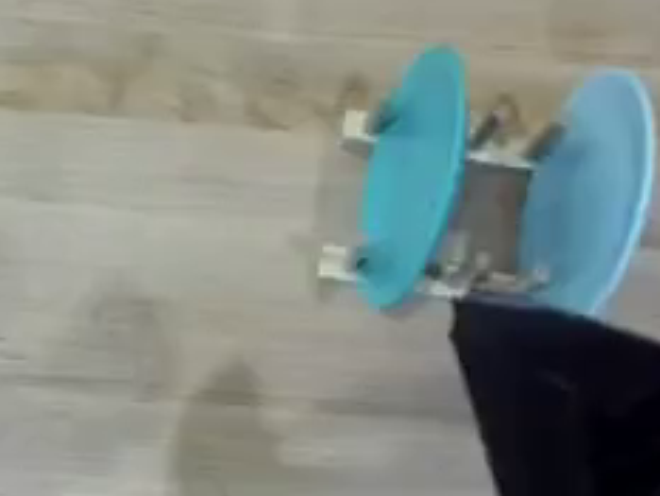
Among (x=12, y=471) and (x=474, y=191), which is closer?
(x=12, y=471)

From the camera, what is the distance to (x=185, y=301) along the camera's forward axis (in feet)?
1.632

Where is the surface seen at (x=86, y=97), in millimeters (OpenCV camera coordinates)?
(-123, -76, 512)

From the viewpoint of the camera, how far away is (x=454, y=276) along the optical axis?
50.3 cm

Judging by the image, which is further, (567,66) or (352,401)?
(567,66)

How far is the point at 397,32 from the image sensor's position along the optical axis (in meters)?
0.531

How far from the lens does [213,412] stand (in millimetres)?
489

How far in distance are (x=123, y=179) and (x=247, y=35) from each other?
0.097 meters

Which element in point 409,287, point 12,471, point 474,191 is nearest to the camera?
point 409,287

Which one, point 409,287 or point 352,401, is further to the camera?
point 352,401

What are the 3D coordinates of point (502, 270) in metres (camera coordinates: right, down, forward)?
(0.081, 0.011, 0.508)

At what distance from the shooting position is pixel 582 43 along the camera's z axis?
0.537 m

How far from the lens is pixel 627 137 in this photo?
0.425 meters

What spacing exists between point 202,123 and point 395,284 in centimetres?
14.8

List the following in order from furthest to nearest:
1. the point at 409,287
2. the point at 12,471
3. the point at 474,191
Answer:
the point at 474,191, the point at 12,471, the point at 409,287

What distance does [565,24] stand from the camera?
538 millimetres

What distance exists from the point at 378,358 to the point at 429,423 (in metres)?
0.038

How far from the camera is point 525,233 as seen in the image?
504 millimetres

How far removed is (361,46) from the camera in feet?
1.731

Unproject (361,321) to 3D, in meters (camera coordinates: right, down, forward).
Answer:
(0.014, 0.035, 0.503)

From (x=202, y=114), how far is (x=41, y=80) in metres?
0.084

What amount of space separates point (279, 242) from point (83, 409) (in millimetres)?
124

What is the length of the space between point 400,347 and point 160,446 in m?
0.124
